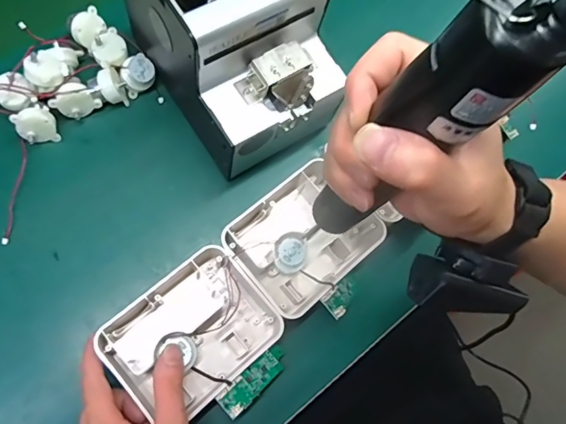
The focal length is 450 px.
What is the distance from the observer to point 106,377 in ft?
1.087

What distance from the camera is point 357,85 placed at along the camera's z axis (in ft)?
0.683

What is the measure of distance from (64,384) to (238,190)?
0.228 meters

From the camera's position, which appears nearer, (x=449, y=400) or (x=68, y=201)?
(x=68, y=201)

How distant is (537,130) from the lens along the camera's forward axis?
2.088 ft

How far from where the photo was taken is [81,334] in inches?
14.88

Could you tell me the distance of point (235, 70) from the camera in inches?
14.89

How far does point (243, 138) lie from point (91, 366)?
0.701ft

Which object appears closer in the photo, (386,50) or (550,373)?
(386,50)

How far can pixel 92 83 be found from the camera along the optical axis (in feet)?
1.359

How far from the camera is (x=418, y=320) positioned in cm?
48.9

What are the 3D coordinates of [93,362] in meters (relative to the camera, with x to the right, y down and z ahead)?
(-0.145, 0.115, 0.333)

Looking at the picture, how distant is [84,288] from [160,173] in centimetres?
12.8

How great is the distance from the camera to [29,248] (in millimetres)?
391

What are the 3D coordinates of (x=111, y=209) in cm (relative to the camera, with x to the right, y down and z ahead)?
(-16.2, -0.2, 41.8)

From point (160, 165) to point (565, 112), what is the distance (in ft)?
1.750

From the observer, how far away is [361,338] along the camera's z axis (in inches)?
16.10

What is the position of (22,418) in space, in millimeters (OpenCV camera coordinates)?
(-213, 168, 353)

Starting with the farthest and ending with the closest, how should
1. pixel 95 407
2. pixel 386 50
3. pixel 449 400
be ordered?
pixel 449 400 > pixel 95 407 > pixel 386 50

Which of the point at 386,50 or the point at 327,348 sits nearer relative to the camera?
the point at 386,50

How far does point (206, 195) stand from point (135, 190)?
0.069 metres

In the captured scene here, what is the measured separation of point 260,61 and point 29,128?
0.220 meters

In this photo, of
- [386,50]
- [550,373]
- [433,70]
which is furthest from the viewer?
[550,373]
